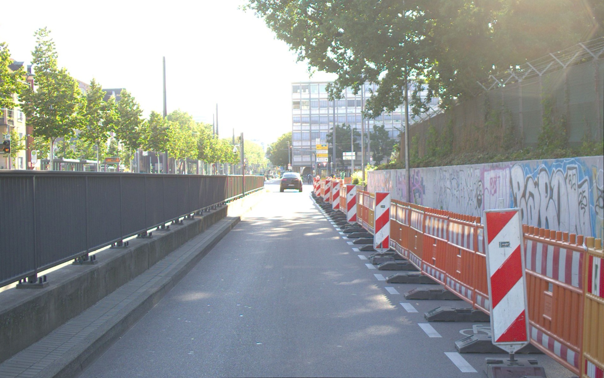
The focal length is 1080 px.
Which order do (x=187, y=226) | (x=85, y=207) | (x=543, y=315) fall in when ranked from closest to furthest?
(x=543, y=315), (x=85, y=207), (x=187, y=226)

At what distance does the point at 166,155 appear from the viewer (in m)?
70.7

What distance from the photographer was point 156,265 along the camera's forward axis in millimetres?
15763

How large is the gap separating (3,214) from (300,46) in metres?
42.2

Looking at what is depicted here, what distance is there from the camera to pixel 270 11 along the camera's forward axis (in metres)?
47.5

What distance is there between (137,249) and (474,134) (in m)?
25.9

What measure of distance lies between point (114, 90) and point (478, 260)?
4041 cm

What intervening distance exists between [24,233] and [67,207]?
1684 mm

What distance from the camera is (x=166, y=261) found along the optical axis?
16871 mm

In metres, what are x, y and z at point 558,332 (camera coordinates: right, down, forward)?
(2.02, 1.15, 8.44)

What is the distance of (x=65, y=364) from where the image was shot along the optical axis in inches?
316

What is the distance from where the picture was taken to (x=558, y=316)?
8436 mm

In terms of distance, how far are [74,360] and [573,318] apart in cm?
382

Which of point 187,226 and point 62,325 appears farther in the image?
point 187,226

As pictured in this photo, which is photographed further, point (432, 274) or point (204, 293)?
point (432, 274)

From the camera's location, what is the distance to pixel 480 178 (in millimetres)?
27394

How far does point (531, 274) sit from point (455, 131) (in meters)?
35.7

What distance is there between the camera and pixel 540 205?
20.3 metres

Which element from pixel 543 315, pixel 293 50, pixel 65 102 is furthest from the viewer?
pixel 293 50

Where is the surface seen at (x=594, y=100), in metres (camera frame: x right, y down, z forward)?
(6.20, -1.77, 22.67)

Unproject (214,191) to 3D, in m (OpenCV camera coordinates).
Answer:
(-2.28, 0.18, 28.75)

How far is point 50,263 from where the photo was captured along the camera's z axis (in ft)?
32.0

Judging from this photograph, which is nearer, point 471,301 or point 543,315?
point 543,315
